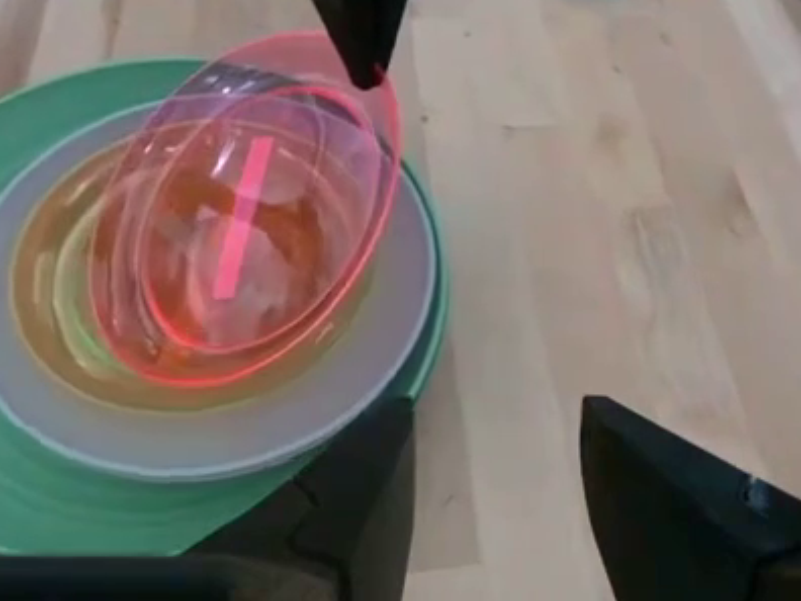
From the fingertips, the distance to the pale plate at (369, 355) comes to 16.5 centimeters.
The fingertips would draw level with the translucent pink-red plate at (268, 205) after a forward move of 21.4 centimeters.
The left-right offset of the translucent pink-red plate at (268, 205) with respect to the end effector is 8.9 centimeters to the left.
